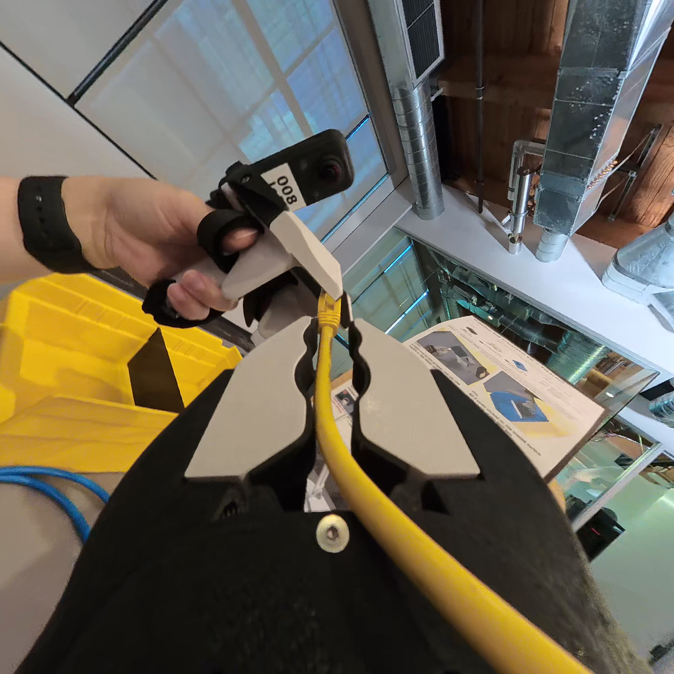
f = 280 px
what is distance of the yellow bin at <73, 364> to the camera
36.0 centimeters
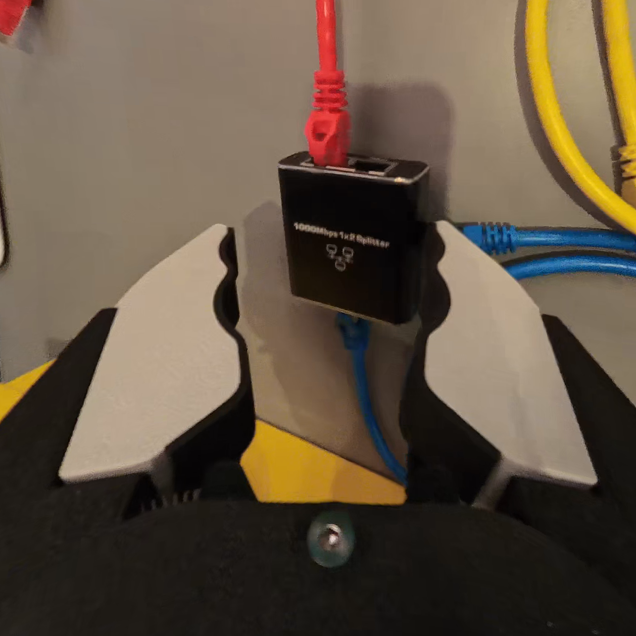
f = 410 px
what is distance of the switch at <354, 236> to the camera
13.8 centimeters
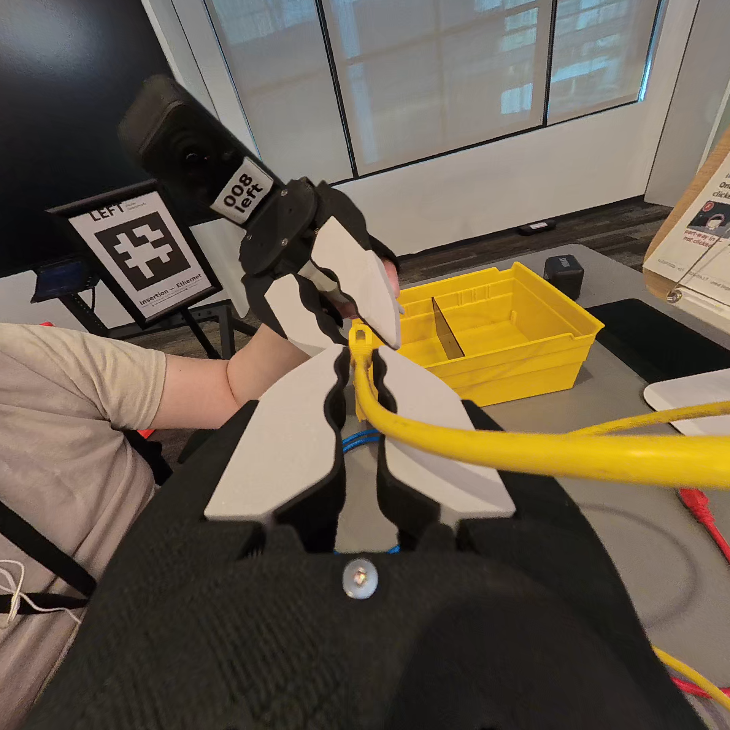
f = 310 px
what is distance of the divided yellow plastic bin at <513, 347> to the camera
34.1 centimeters
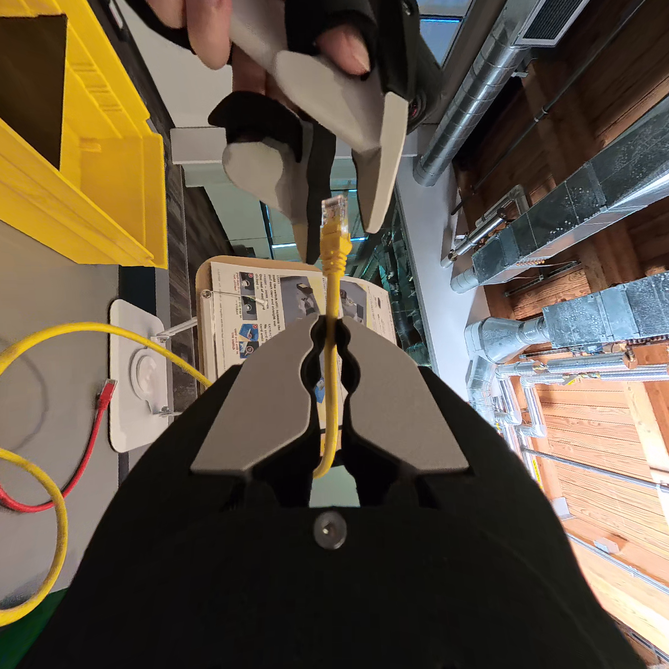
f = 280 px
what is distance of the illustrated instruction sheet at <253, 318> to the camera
45.6 centimeters
